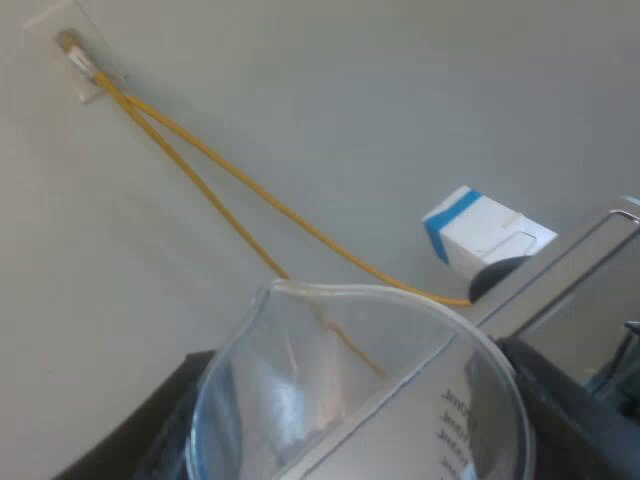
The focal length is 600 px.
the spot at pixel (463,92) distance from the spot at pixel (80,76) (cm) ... 61.0
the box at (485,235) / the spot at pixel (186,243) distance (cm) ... 46.1
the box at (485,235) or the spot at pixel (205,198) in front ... box at (485,235)
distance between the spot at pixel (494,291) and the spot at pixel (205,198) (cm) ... 69.2
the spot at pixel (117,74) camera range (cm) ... 76.7
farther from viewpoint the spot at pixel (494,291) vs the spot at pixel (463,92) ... spot at pixel (463,92)
